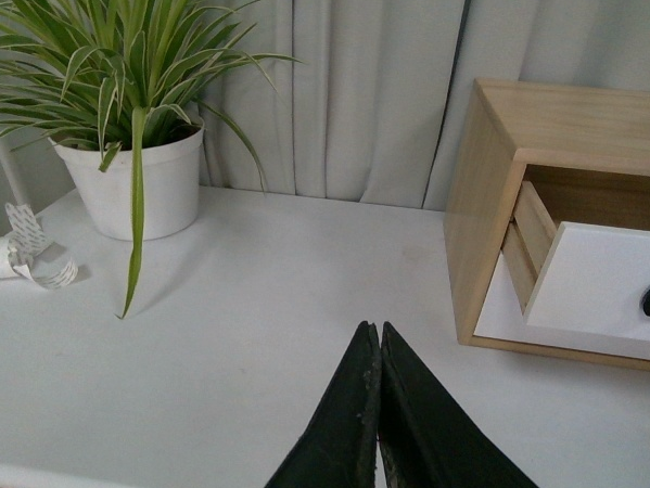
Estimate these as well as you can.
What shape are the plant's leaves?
Long, narrow and pointed
Is the distance from the camera to point <69, 287> smaller than the distance from the camera to point <291, 168>?
yes
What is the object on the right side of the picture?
It is a small wooden cabinet with an open white-fronted drawer.
Give the depth of the small white roll at <26, 256> relative to the camera. (in meters) Use a full sentence.
From the lens, the small white roll at <26, 256> is about 0.521 m away.
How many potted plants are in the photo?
There is one potted plant.
Quick one: the drawer at <601, 277> or the cabinet at <493, 185>, which is farther out from the camera? Use a full sentence.
Of the cabinet at <493, 185> and the drawer at <601, 277>, the more distant from the viewpoint is the cabinet.
